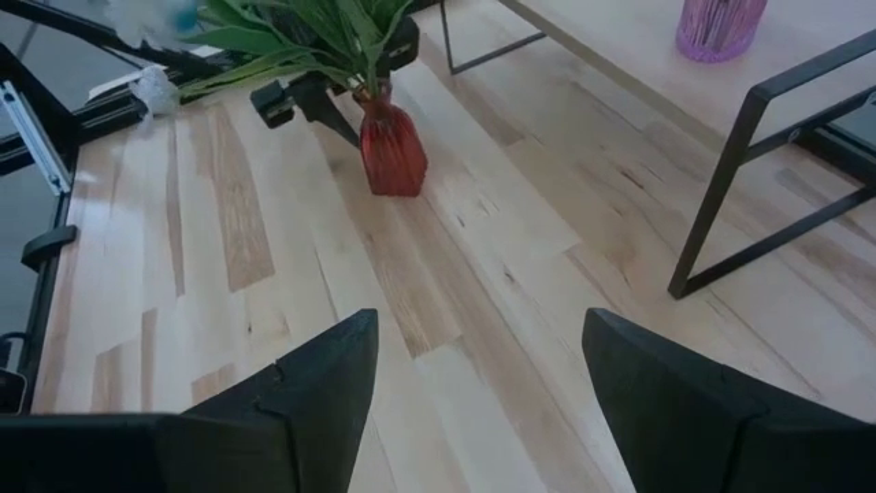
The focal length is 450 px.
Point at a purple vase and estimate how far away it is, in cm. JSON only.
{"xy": [719, 22], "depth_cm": 26.0}
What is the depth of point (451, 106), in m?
0.542
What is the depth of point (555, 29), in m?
0.335
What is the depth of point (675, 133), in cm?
44.5
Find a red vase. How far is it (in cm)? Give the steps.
Position in the image: (390, 145)
Endpoints: (376, 97), (405, 197)
Size in the image = √((405 − 376)² + (197 − 97)²) = 104 px
Physical size ≈ 10.1 cm
Distance = focal length × physical size / size in the image = 450 × 10.1 / 104 = 43.7 cm
